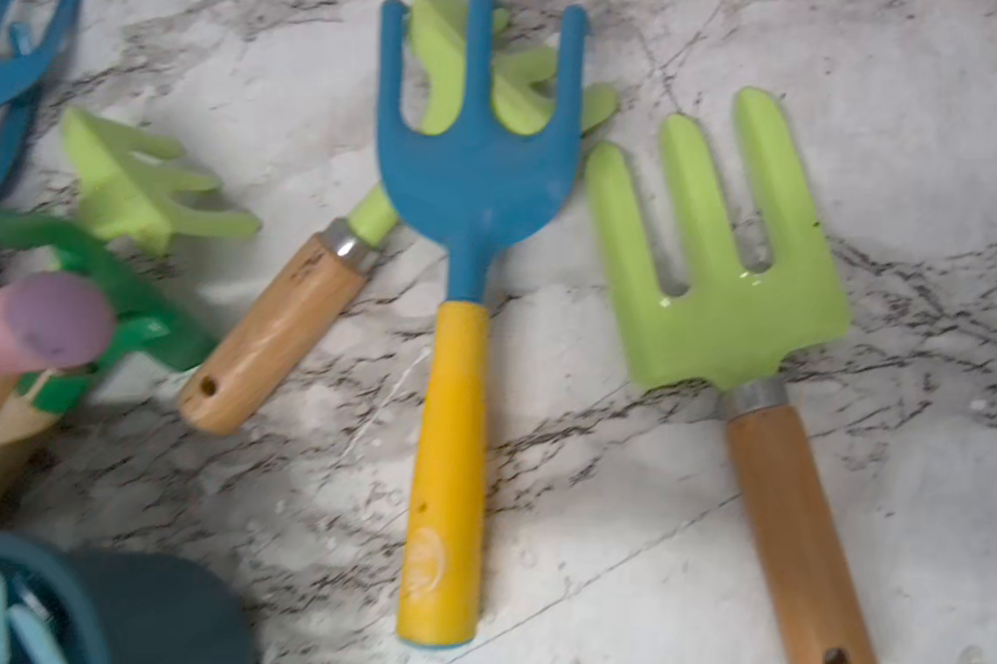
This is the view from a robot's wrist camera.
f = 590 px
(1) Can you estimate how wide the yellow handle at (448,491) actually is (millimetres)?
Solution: 22 millimeters
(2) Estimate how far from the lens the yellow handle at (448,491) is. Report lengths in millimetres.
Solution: 183 millimeters
